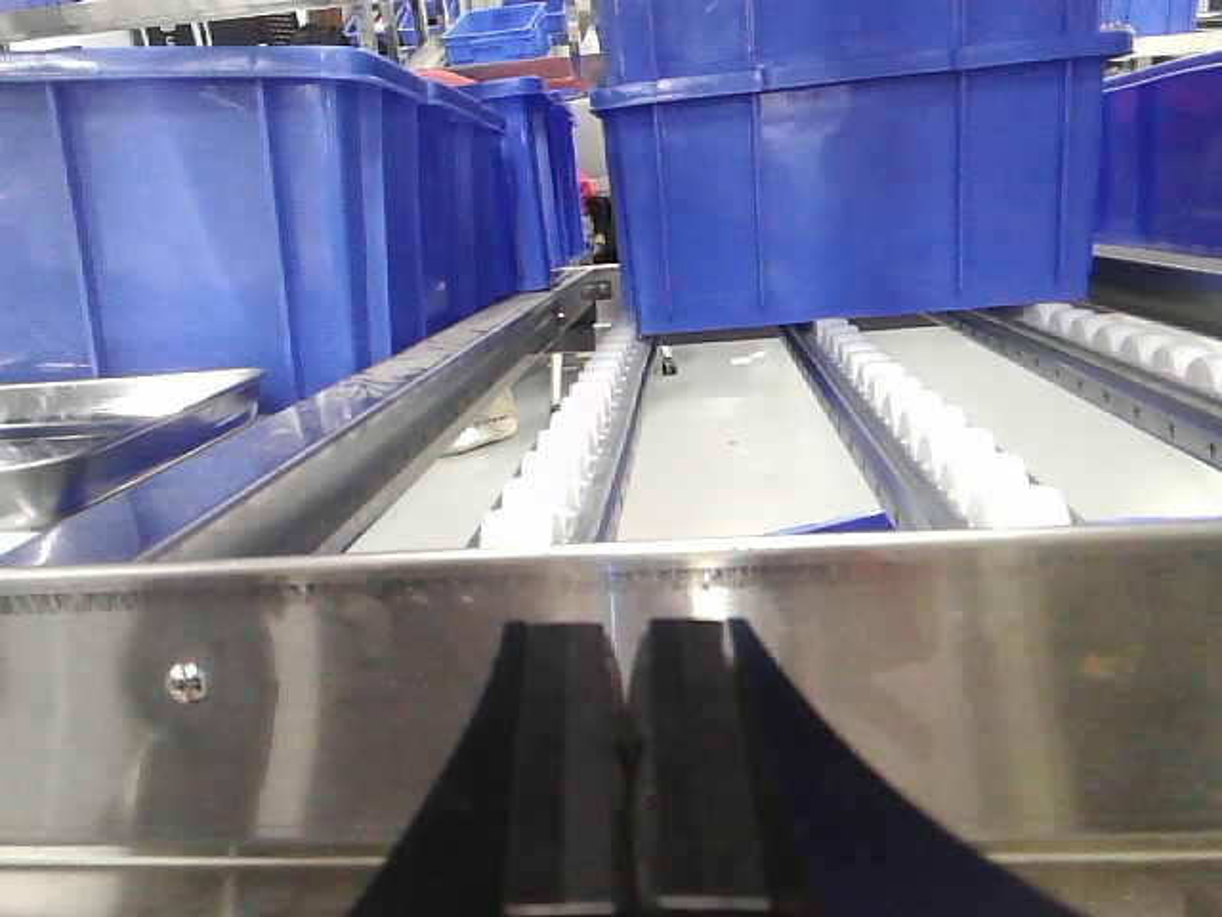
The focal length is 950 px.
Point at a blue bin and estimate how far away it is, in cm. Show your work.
Location: (180, 234)
Edges: (216, 48), (216, 365)
Size in pixels = 365 - 48 = 317 px
Actual size ~ 15.2 cm
Depth = focal length * actual size / size in pixels = 950 * 15.2 / 317 = 45.6 cm
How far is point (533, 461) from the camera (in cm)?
36.8
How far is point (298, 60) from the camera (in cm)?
43.6
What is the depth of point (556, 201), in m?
0.95
